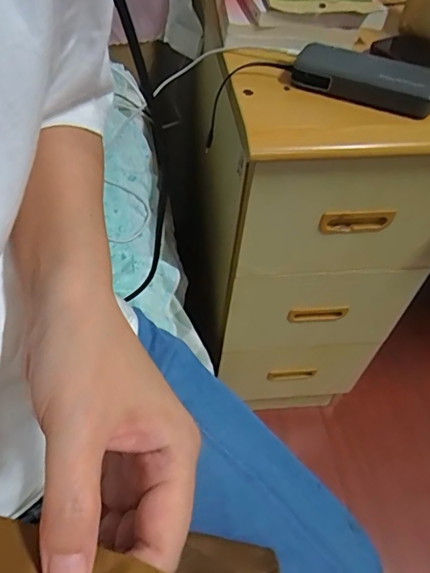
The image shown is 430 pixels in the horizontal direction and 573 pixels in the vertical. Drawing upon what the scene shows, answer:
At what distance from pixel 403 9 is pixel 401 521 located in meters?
0.921

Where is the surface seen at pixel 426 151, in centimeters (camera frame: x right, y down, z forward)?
(22.8, -14.7, 51.5)

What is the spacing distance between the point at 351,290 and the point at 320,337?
0.454ft

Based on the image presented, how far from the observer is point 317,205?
0.597m

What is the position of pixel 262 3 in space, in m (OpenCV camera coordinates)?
(0.062, -0.371, 0.599)

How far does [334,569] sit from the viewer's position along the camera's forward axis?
475 mm

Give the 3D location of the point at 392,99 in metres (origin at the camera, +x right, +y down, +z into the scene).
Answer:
(0.195, -0.207, 0.518)

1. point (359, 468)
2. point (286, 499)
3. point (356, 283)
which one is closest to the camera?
point (286, 499)

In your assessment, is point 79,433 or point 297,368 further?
point 297,368

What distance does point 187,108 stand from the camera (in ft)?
3.361

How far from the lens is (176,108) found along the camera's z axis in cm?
103.7

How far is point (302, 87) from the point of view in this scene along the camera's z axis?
1.825 ft

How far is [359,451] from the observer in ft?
3.514

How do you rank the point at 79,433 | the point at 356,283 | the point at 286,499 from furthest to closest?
the point at 356,283 → the point at 286,499 → the point at 79,433

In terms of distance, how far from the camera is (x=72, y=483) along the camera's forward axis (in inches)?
6.45

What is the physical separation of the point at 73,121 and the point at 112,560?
0.253 metres

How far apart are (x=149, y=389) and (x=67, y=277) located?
67 mm

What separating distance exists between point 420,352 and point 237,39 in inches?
39.84

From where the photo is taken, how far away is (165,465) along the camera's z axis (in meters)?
0.188

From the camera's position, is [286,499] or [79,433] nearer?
[79,433]

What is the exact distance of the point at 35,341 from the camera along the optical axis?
0.655 feet

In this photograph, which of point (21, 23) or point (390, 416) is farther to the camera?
point (390, 416)
